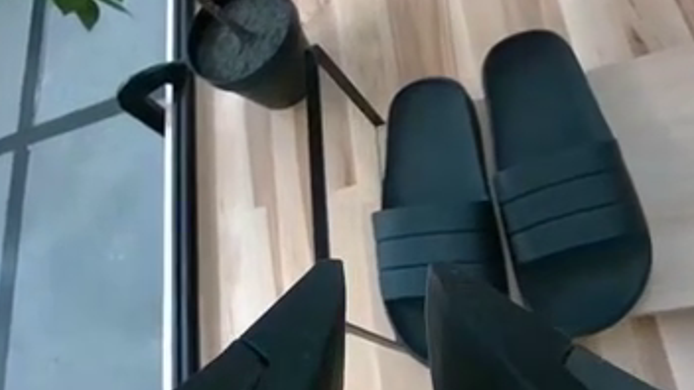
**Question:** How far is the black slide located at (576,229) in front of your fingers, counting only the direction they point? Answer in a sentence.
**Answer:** Along where the gripper points, the separation between its tips and the black slide located at (576,229) is 12 inches.

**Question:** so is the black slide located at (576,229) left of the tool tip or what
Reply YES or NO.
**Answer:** NO.

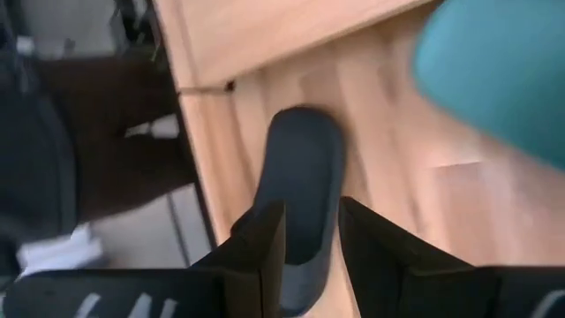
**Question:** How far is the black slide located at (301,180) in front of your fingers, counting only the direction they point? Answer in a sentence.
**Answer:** Along where the gripper points, the separation between its tips and the black slide located at (301,180) is 6 inches.

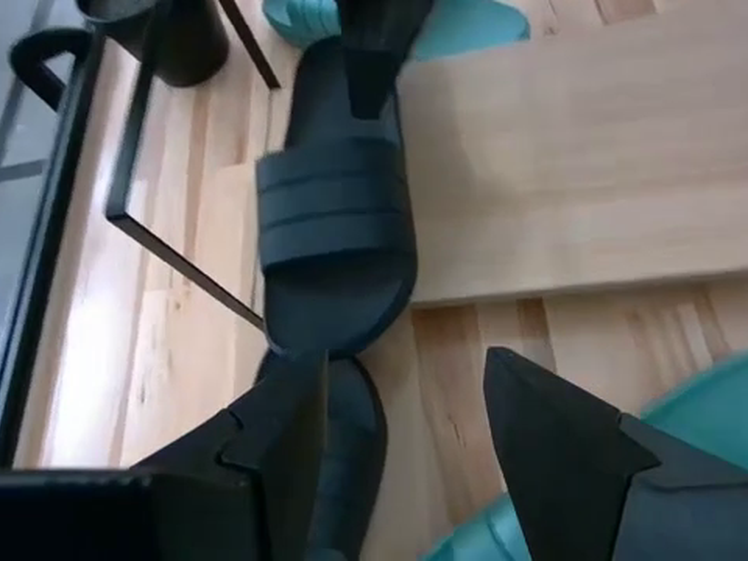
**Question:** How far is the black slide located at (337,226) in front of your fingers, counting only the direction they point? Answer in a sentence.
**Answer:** Along where the gripper points, the separation between its tips and the black slide located at (337,226) is 7 inches.

